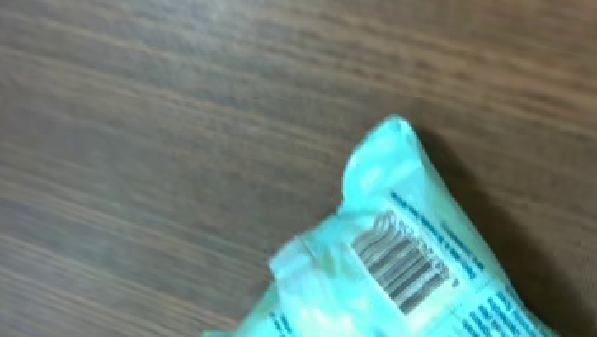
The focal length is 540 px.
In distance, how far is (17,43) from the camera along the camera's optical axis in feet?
0.582

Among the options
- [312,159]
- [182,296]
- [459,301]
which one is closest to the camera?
[459,301]

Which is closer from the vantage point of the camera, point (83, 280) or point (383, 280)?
point (383, 280)

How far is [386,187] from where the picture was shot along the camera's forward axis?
125 mm

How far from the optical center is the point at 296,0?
142 millimetres

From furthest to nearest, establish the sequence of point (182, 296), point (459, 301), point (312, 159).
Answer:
1. point (182, 296)
2. point (312, 159)
3. point (459, 301)

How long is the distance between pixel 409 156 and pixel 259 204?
0.170 ft

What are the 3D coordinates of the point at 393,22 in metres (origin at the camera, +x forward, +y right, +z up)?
(0.134, 0.024, 0.037)

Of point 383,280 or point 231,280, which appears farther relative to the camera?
point 231,280

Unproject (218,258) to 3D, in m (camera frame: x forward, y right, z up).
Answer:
(0.168, -0.024, -0.028)

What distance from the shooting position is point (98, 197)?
0.587 ft

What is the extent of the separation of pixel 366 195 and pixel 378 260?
0.052ft

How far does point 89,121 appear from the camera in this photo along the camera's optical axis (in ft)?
0.570

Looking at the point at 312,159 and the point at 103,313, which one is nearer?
the point at 312,159

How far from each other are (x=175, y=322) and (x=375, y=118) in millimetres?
95

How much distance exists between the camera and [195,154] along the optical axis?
0.163 m

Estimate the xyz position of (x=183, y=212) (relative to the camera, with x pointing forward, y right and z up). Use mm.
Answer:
(168, -34, -13)

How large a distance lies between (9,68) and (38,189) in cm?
3.9

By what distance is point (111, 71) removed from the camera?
16.7 centimetres

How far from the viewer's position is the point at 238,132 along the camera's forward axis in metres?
0.156

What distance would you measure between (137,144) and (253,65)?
46mm

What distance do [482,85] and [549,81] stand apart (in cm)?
1.6

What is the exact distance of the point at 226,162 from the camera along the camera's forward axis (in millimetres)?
159
